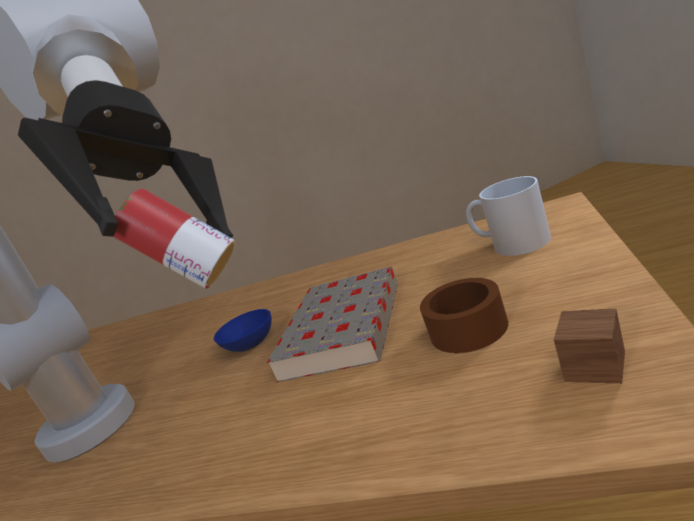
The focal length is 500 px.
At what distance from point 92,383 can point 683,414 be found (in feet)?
2.42

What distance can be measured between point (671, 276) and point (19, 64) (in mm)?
2298

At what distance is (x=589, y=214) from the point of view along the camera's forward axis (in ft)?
2.69

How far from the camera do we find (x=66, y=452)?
2.283 ft

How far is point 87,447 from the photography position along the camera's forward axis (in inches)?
27.61

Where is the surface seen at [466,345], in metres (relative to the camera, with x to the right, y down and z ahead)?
(0.141, 0.100, 0.589)

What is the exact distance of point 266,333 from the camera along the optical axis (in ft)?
2.67

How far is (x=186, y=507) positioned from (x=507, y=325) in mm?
416

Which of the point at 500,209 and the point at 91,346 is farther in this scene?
the point at 91,346

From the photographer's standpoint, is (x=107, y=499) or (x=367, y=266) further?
(x=367, y=266)

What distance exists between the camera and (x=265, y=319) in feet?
2.82

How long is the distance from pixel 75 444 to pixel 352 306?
43.2cm

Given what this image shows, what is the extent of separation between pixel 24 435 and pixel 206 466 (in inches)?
18.25

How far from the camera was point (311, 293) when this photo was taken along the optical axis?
2.791 ft

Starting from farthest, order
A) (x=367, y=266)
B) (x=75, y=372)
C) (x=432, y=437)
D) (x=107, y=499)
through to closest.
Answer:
1. (x=367, y=266)
2. (x=75, y=372)
3. (x=107, y=499)
4. (x=432, y=437)

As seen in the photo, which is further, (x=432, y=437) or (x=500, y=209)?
(x=500, y=209)

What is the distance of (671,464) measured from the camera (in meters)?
0.37

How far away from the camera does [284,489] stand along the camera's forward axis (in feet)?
1.62

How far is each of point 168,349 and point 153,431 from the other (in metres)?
0.28

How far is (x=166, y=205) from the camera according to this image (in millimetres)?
286

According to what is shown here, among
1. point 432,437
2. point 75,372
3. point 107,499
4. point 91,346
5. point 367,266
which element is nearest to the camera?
point 432,437

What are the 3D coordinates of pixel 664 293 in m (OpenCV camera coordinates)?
(0.356, 0.037, 0.559)

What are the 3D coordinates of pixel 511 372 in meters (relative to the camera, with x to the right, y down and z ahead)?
(0.175, 0.119, 0.531)
